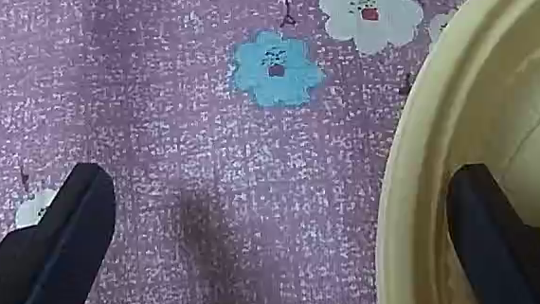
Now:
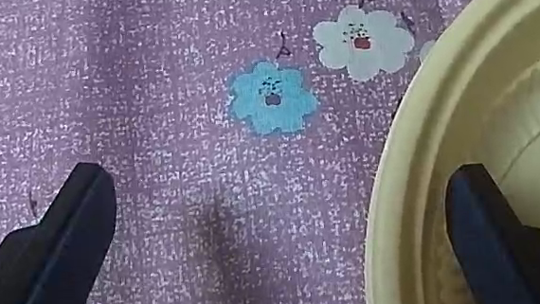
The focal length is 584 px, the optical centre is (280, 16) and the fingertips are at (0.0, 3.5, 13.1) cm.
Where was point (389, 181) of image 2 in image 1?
[402, 163]
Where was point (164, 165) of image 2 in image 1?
[161, 137]
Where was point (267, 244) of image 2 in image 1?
[269, 222]
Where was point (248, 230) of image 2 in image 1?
[249, 207]
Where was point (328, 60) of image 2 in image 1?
[334, 30]
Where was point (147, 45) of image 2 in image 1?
[145, 12]
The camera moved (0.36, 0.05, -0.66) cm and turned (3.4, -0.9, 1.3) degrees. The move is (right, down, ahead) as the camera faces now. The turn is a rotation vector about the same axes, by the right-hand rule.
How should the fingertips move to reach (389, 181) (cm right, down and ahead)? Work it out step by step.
Match in image 1: (402, 163)
Lens distortion: small
Without the rotation = (402, 163) rotated by (-3.4, 0.9, -1.3) degrees = (418, 198)
Parallax in x = 418 - 389 = 29 px
Pixels from centre = 418 - 280 = 138 px
Depth = (focal length * move right - pixels from centre * move ahead) / parallax = (584 * 0.36 - 138 * (-0.66)) / 29 = (210.24 - (-91.08)) / 29 = 301.32 / 29 = 10.4 cm
Right of the camera ≈ 2.0 cm
Down from the camera ≈ 3.1 cm
Offset = (right, down, depth) - fingertips = (2.0, 3.1, 10.4) - (0.0, 3.5, 13.1) = (2.0, -0.4, -2.7) cm
Between the fingers? maybe
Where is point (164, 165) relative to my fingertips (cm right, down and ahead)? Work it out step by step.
Match in image 1: (161, 137)
Lens distortion: too large to triangulate
Estimated depth ≈ 15.1 cm
Right of the camera ≈ -3.1 cm
Down from the camera ≈ 4.0 cm
Offset = (right, down, depth) - fingertips = (-3.1, 4.0, 15.1) - (0.0, 3.5, 13.1) = (-3.1, 0.5, 2.0) cm
Between the fingers? no
